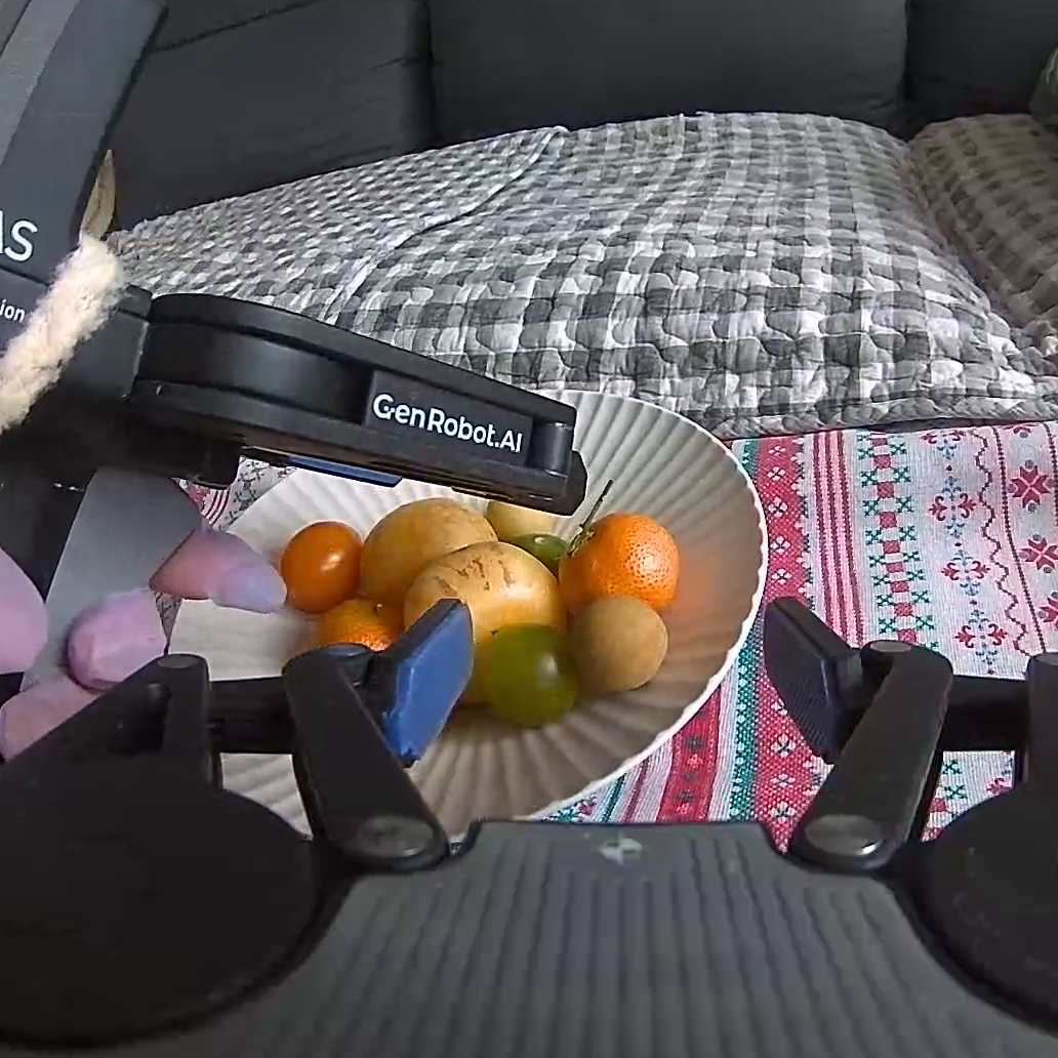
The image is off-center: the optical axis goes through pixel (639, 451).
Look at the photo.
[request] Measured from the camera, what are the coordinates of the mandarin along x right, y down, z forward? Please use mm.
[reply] (1, 37, 225)
